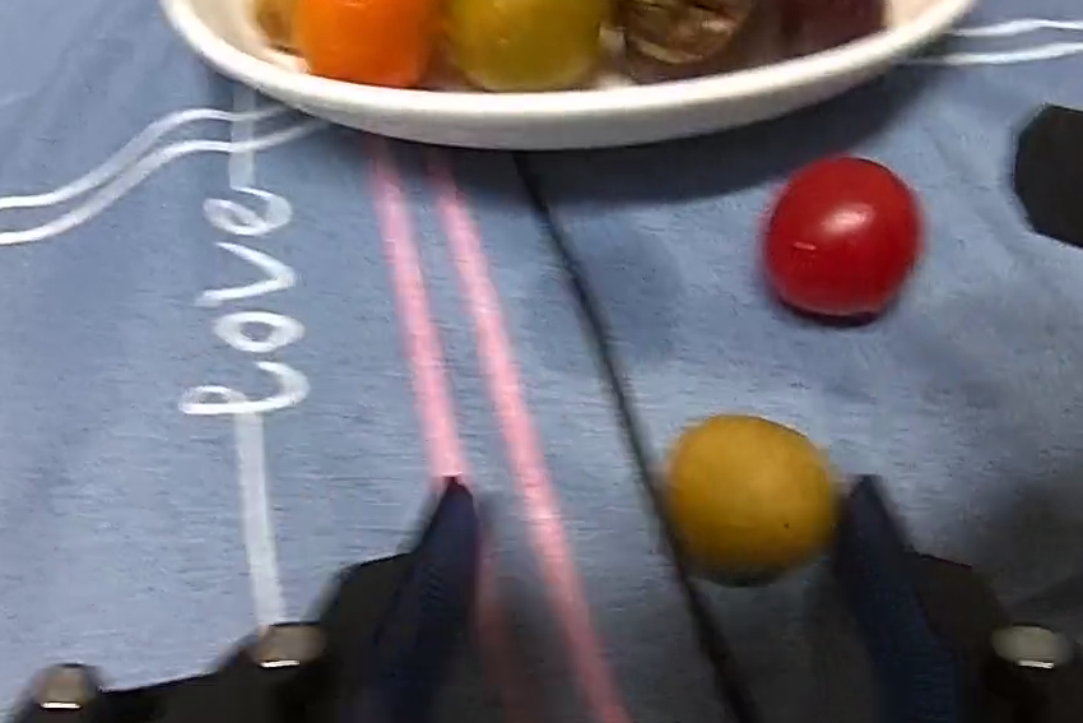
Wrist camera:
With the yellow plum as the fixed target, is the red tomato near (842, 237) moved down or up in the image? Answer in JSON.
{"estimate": "down"}

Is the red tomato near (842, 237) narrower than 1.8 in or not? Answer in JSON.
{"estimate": true}

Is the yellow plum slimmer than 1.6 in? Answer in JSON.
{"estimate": true}

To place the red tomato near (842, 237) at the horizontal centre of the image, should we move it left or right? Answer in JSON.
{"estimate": "left"}

